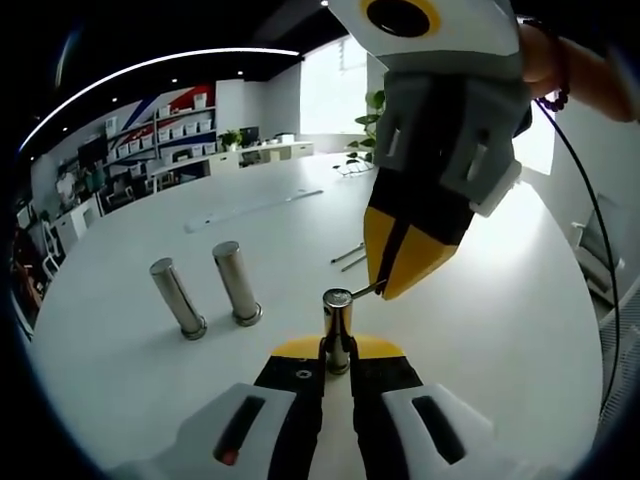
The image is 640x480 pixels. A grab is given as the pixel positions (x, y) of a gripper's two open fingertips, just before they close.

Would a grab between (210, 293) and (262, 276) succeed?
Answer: Yes

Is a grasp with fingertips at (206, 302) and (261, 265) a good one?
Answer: Yes

